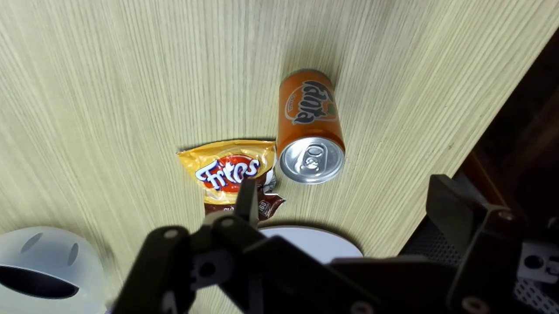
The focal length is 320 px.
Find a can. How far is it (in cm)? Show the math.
Position in the image: (309, 142)
Endpoints: (278, 131), (338, 121)
Apparent span = sqrt((338 - 278)^2 + (131 - 121)^2) = 61 px
True span: about 5.2 cm
Depth = focal length * true span / apparent span = 320 * 5.2 / 61 = 27.3 cm
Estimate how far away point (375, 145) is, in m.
0.38
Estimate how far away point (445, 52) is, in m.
0.30
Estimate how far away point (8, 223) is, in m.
0.52
